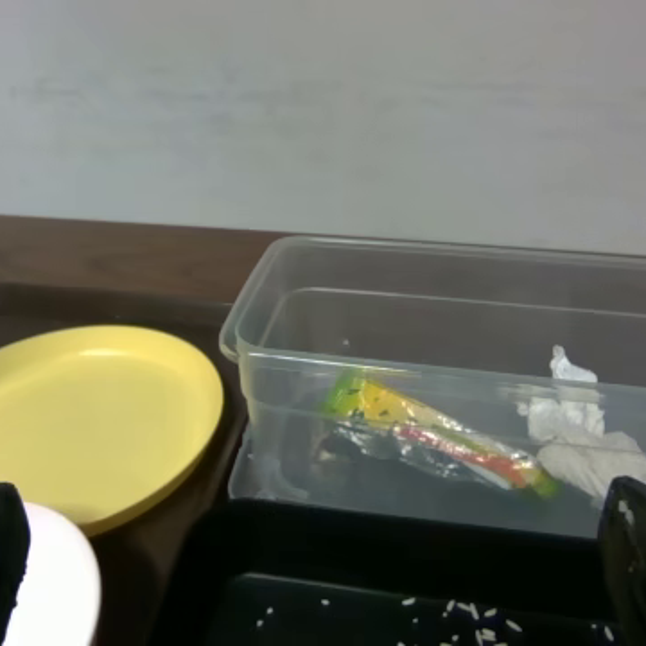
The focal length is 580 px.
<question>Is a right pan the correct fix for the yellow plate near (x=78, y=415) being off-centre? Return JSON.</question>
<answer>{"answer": "no"}</answer>
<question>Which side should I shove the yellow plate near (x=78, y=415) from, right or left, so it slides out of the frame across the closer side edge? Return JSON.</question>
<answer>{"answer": "right"}</answer>
